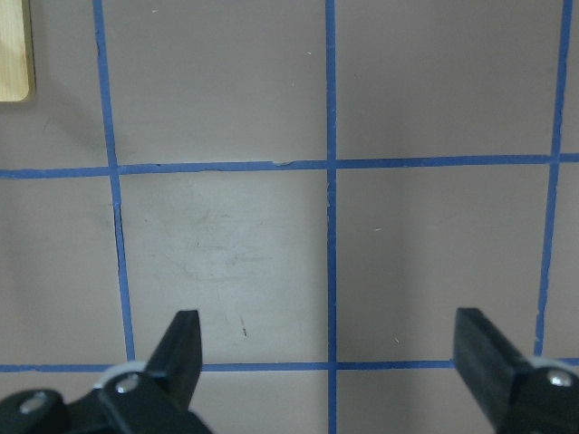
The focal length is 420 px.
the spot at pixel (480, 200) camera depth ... 46.1 centimetres
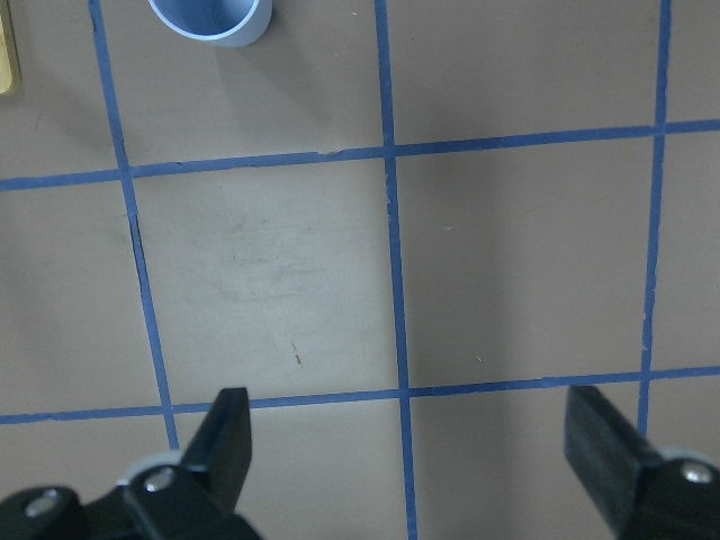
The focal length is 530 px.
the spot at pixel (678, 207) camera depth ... 48.3 centimetres
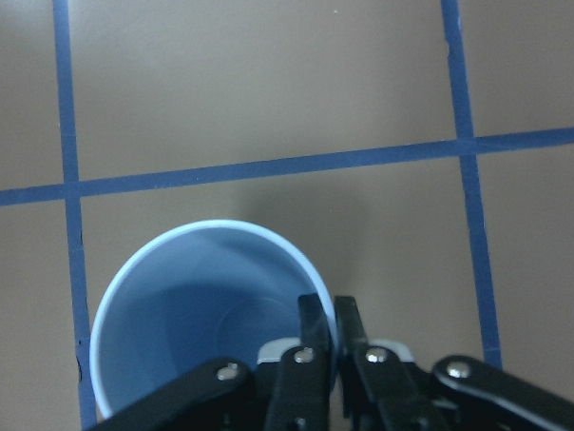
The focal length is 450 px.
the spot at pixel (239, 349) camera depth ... 23.1 centimetres
